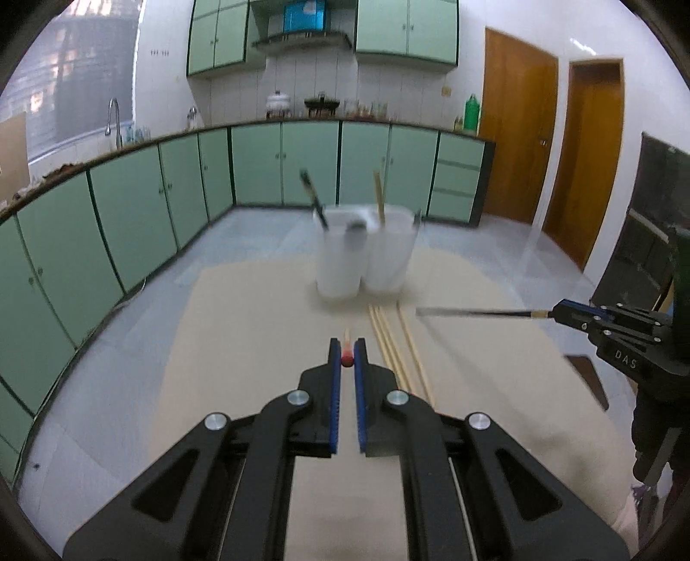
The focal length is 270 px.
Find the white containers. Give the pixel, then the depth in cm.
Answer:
[362, 263], 38.2 cm

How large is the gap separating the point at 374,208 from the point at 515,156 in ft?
8.726

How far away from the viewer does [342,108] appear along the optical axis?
6.267 ft

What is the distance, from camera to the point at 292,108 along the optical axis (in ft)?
6.950

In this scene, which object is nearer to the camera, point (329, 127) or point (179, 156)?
point (179, 156)

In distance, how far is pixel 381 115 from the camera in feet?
5.680

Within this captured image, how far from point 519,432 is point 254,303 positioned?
0.407m

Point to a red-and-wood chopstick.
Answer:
(346, 358)

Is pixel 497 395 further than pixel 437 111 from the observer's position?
No

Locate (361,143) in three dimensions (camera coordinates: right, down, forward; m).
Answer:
(0.111, -1.040, 1.785)

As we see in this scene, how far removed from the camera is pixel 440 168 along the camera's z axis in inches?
71.21

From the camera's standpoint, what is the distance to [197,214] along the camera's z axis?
161.3 centimetres

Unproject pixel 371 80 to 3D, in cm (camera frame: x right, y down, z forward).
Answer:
(23.0, -184.1, 190.1)

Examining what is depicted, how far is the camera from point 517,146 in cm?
201.5

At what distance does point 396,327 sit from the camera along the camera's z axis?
0.365 meters

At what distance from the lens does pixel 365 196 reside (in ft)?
6.656

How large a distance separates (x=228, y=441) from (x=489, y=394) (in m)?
0.307

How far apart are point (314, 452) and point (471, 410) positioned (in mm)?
258

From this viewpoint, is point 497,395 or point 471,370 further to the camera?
point 471,370
